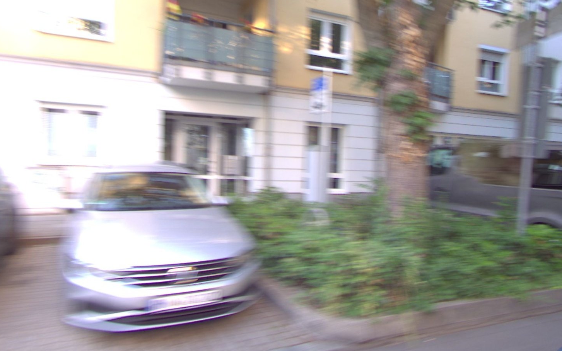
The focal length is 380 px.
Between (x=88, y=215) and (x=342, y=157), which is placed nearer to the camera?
(x=88, y=215)

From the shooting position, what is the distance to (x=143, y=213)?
3.81 m

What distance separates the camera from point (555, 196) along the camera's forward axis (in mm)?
6230

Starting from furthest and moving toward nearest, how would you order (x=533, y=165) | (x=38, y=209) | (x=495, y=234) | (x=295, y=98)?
(x=295, y=98) → (x=38, y=209) → (x=533, y=165) → (x=495, y=234)

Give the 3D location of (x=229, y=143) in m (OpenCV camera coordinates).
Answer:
(-1.73, -1.01, 12.68)

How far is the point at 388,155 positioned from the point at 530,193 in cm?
319

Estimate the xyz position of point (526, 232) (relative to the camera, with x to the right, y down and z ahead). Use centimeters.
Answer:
(329, 75, 553)

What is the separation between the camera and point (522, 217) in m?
6.66

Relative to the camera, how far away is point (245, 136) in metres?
11.6

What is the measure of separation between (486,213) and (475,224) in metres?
1.91

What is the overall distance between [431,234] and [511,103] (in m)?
11.8

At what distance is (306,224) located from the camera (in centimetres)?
558

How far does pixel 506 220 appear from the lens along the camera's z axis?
6.32 meters

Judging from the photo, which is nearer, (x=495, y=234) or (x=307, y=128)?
(x=495, y=234)

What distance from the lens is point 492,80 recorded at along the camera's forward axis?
577 inches

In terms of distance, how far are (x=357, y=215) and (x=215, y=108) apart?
519cm

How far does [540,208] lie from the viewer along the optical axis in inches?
251

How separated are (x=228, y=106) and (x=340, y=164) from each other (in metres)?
4.00

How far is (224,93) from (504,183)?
633 cm

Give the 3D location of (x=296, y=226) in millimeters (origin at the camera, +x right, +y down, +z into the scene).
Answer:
(205, 690, 5457)

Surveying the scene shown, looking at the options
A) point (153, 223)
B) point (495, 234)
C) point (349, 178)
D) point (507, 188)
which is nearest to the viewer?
point (153, 223)

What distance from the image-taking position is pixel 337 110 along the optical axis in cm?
1133

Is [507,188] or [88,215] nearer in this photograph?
[88,215]
